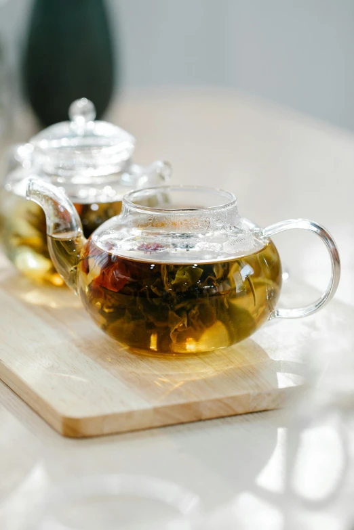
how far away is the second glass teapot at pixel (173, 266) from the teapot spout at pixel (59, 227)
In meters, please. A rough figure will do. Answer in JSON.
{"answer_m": 0.11}

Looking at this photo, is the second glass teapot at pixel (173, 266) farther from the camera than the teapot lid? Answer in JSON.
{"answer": false}

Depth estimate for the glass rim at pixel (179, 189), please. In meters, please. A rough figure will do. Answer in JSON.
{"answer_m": 0.71}

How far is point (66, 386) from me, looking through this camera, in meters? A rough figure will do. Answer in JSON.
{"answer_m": 0.62}

